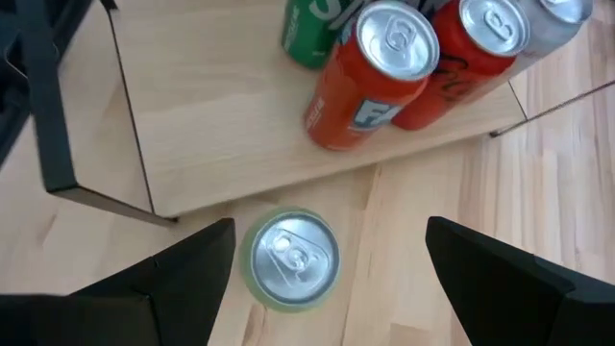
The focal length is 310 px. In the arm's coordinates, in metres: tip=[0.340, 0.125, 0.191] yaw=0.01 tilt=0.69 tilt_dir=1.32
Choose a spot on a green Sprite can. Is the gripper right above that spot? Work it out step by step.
Green Sprite can: pixel (289, 250)
Spot straight below the gripper: (295, 245)
Error right in the picture ≈ -0.003 m
Error up in the picture ≈ -0.003 m
Picture right, in the arm's axes = (cos(yaw), sin(yaw)) = (cos(0.01), sin(0.01)) = (1.000, 0.010)
Picture up, in the arm's axes = (-sin(yaw), cos(yaw)) = (-0.010, 1.000)
Move = error right × picture right + error up × picture up = -0.003 × (1.000, 0.010) + (-0.003) × (-0.010, 1.000) = (-0.003, -0.003) m
Goal = tip + move = (0.340, 0.125) + (-0.003, -0.003) = (0.337, 0.122) m
Distance to move = √((-0.003)² + (-0.003)²) = 0.004 m
Lined up (within 0.02 m)? 0.004 < 0.02, so yes
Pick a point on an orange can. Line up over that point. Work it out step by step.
Orange can: pixel (382, 61)
Spot straight below the gripper: (295, 245)
Error right in the picture ≈ 0.043 m
Error up in the picture ≈ 0.102 m
Picture right, in the arm's axes = (cos(yaw), sin(yaw)) = (cos(0.01), sin(0.01)) = (1.000, 0.010)
Picture up, in the arm's axes = (-sin(yaw), cos(yaw)) = (-0.010, 1.000)
Move = error right × picture right + error up × picture up = 0.043 × (1.000, 0.010) + 0.102 × (-0.010, 1.000) = (0.042, 0.102) m
Goal = tip + move = (0.340, 0.125) + (0.042, 0.102) = (0.382, 0.227) m
Distance to move = √(0.042² + 0.102²) = 0.110 m
Lined up to begin with (within 0.02 m)? 0.110 ≥ 0.02, so no
